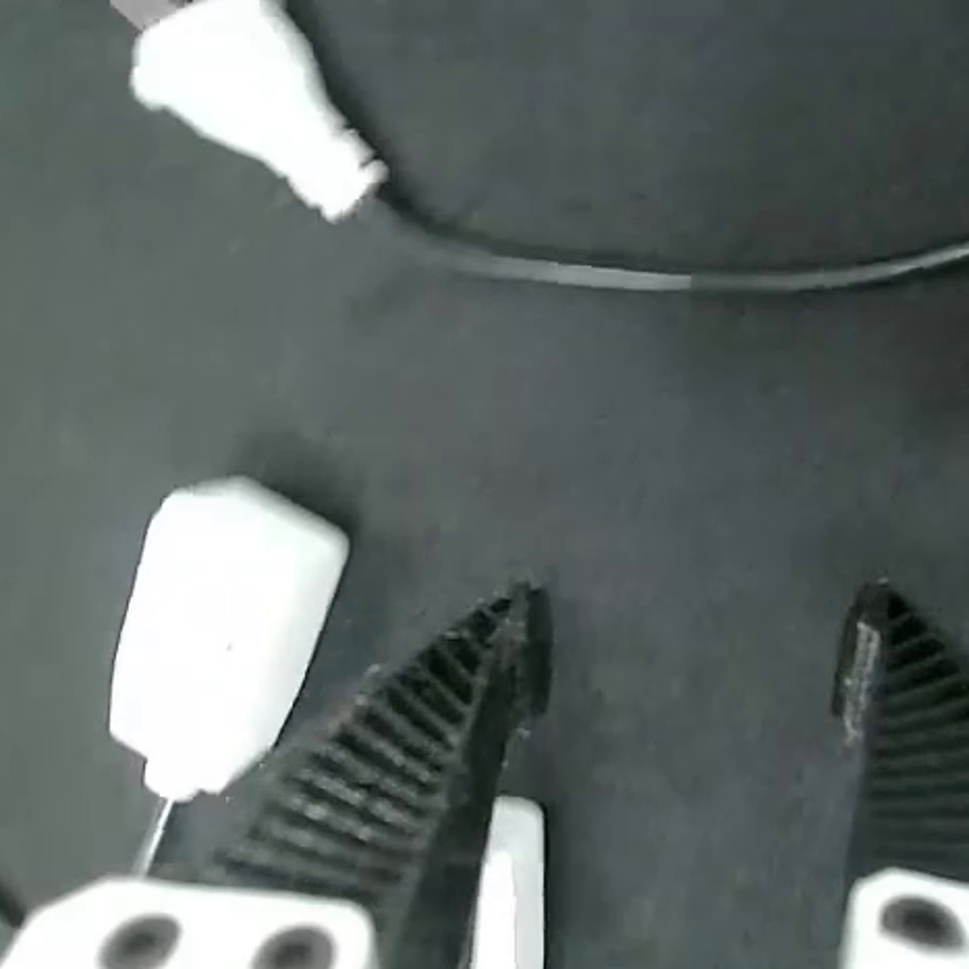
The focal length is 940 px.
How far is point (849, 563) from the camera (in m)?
0.155
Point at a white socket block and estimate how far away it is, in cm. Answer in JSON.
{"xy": [227, 633], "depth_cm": 16.6}
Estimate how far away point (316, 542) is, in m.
0.169
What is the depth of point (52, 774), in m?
0.212
